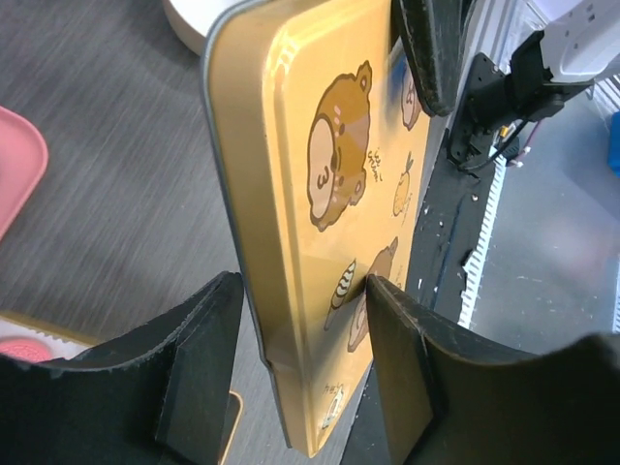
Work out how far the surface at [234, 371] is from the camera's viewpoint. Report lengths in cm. 34.4cm, roughly.
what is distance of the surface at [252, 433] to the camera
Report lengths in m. Somewhere near 0.343m.
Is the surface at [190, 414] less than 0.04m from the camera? No.
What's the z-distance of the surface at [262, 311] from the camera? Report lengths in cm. I'd estimate 10.3cm.
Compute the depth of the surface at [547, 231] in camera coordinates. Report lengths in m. About 0.606m.
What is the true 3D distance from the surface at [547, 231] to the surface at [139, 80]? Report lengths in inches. Looks like 24.1in.
